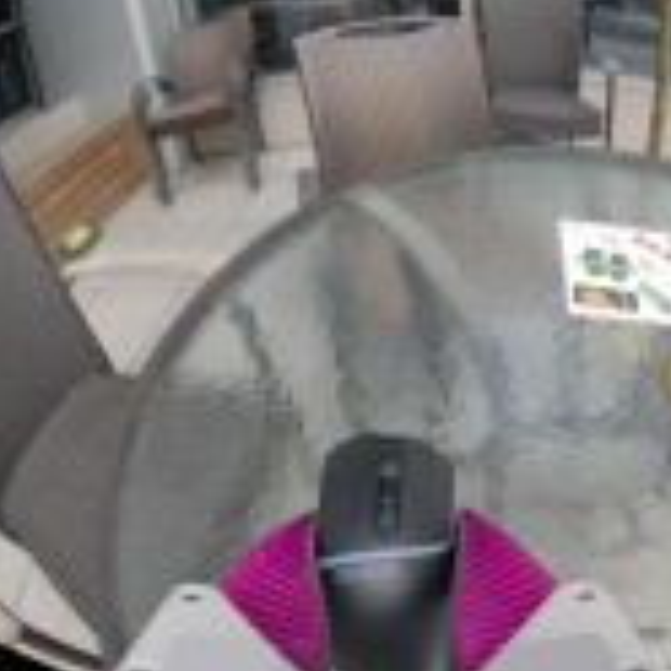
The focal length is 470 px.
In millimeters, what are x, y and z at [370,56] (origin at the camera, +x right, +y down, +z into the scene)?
(74, -704, 1048)

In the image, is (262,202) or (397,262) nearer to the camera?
(397,262)

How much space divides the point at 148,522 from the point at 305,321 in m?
0.211

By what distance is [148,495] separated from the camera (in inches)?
12.14

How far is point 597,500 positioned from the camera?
24.4 centimetres

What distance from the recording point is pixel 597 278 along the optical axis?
15.14 inches

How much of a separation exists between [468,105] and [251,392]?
1094 millimetres

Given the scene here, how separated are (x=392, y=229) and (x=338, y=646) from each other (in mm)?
427

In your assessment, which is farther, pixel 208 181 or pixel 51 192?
pixel 208 181

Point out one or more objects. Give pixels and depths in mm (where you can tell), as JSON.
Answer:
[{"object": "mouse", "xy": [386, 560], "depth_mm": 120}, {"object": "round glass table", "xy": [424, 300]}]

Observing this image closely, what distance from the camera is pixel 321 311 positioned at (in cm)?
41.7

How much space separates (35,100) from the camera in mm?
2789

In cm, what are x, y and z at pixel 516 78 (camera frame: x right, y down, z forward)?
(86.1, -127.0, 195.4)

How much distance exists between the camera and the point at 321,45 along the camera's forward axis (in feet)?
3.354

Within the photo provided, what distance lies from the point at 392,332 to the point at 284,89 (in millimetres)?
2639

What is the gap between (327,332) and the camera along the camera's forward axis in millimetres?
395

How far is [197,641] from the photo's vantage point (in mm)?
80
